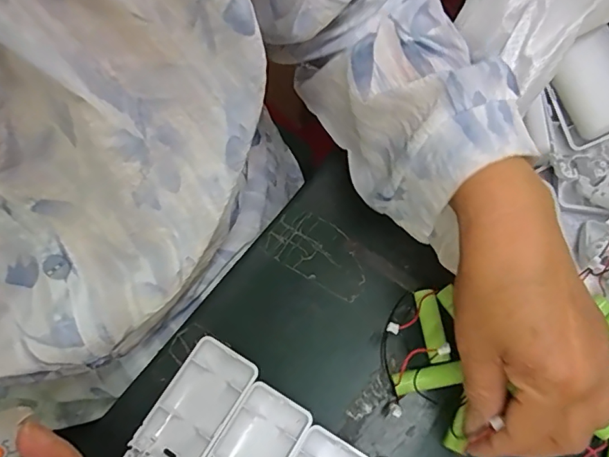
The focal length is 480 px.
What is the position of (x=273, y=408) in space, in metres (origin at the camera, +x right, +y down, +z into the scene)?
(-0.020, 0.119, 0.312)

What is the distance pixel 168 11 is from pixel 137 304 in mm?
146

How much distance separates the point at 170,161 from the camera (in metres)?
0.244

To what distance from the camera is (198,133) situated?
24.0 cm

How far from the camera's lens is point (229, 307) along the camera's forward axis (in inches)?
13.47

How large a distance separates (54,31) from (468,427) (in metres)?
0.269

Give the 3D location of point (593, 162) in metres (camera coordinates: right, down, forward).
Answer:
(0.212, -0.048, 0.348)

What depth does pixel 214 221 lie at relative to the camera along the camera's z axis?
25.3cm

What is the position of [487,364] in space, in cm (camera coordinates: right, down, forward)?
(9.4, 7.0, 24.0)

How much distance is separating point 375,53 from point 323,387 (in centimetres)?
21.8

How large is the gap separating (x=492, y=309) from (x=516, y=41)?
0.176 metres

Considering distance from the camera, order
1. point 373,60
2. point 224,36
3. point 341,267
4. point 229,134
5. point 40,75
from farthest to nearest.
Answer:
1. point 341,267
2. point 373,60
3. point 229,134
4. point 224,36
5. point 40,75

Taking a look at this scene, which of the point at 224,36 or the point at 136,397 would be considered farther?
the point at 136,397

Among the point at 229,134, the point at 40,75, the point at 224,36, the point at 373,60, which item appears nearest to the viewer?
the point at 40,75

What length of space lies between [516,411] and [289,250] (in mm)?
187

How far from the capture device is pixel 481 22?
0.312 meters

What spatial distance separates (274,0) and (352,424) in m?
0.254

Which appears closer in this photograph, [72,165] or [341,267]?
[72,165]

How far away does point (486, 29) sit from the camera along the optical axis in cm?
30.9

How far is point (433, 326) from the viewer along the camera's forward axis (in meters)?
0.321

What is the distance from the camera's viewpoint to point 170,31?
21.3 cm

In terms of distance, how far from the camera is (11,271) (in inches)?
9.99

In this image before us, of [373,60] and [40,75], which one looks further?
[373,60]
